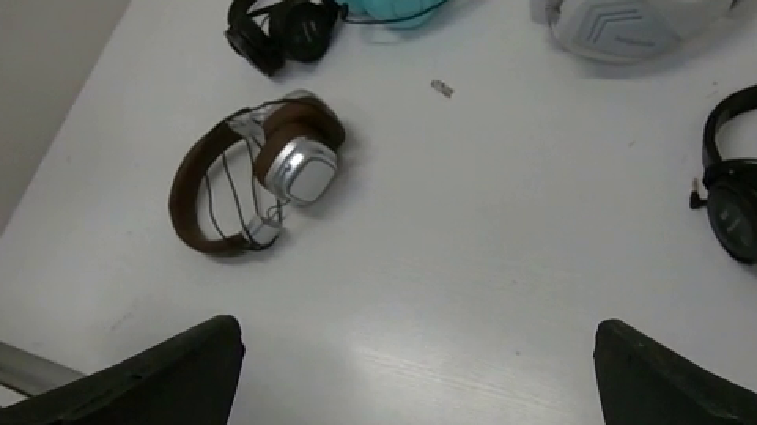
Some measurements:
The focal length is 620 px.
| the headphones @ 751,213 forward distance from tips along the gripper's axis | 21.7 centimeters |
| the headphones @ 751,213 left-right relation to gripper | right |
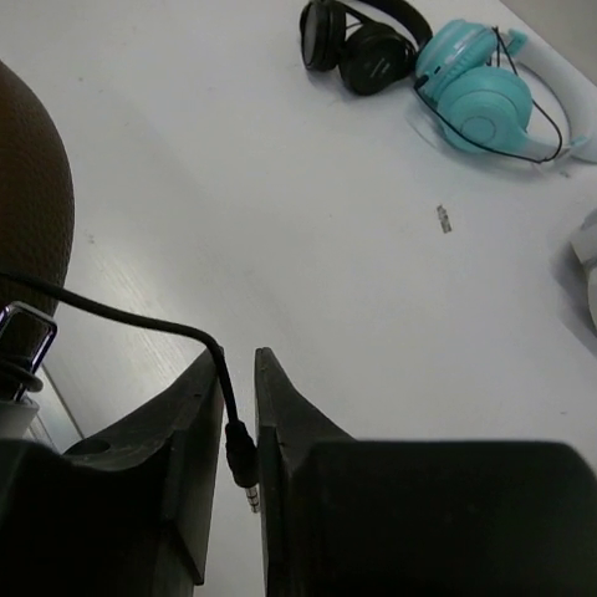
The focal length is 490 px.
| the headphones @ 483,105 forward distance from tips along the gripper's axis | 35.7 centimeters |
| the brown headband @ 10,212 left-right relation to gripper | left |
